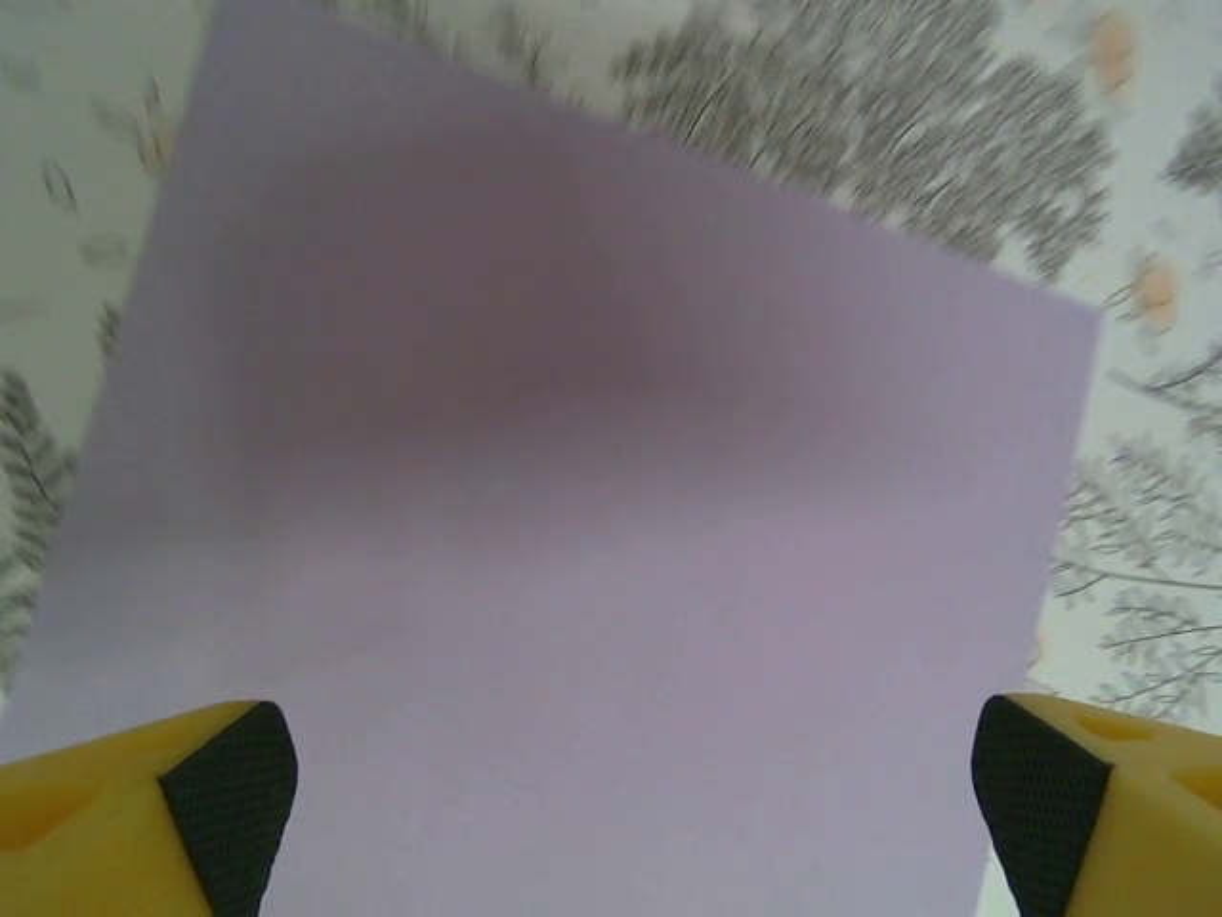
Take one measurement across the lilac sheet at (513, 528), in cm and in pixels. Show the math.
Actual size ≈ 19.3 cm
Edge pixels: (101, 403), (1018, 682)
Size in pixels = √((1018 − 101)² + (682 − 403)²) = 959 px
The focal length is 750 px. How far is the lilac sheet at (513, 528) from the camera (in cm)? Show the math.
Depth = focal length × actual size ÷ size in pixels = 750 × 19.3 ÷ 959 = 15.1 cm
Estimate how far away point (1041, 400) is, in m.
0.17
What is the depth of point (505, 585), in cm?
14.0
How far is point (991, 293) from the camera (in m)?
0.17
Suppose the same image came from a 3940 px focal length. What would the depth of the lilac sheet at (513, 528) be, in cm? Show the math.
Depth = focal length × actual size ÷ size in pixels = 3940 × 19.3 ÷ 959 = 79.3 cm
